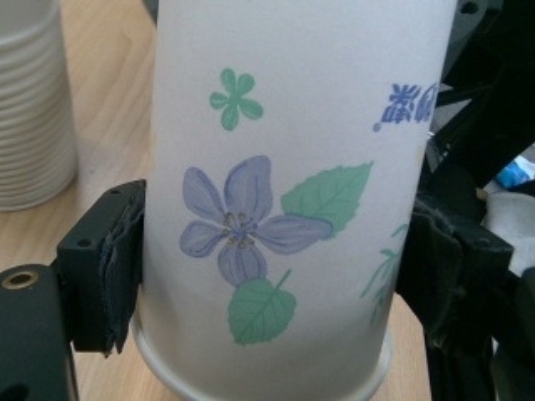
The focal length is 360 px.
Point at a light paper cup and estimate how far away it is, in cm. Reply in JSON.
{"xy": [295, 81], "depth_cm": 5.7}
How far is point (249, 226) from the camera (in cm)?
6.6
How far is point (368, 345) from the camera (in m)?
0.080
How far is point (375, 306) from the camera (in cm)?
7.7
